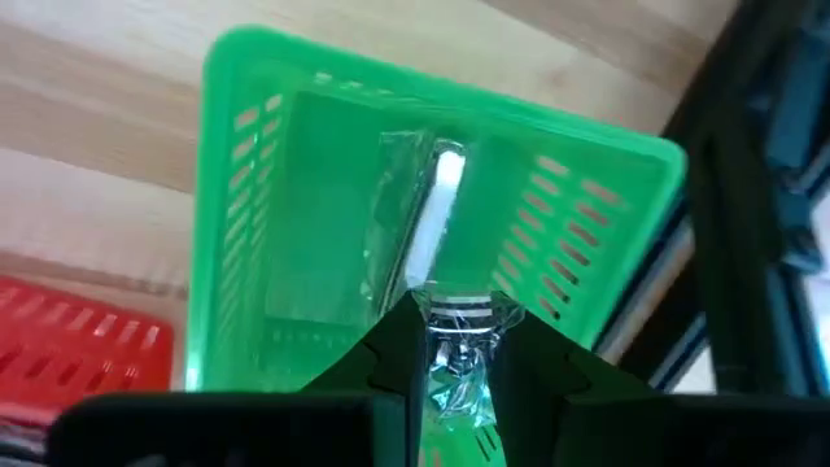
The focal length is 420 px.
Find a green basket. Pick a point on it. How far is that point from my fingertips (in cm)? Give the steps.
Where the fingertips would meet: pixel (455, 306), depth: about 10.9 cm
Green basket: pixel (285, 195), depth: about 13.7 cm
Ahead = object depth - fingertip depth = 13.7 - 10.9 = 2.8 cm
Right of the fingertips: about -5.3 cm
Down from the fingertips: about -3.1 cm
Straight-line distance = sqrt(ahead^2 + right^2 + down^2) = sqrt(2.8^2 + (-5.3)^2 + (-3.1)^2) = 6.7 cm
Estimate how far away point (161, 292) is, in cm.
14.9
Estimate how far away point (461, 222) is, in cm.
15.8
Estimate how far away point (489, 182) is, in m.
0.153
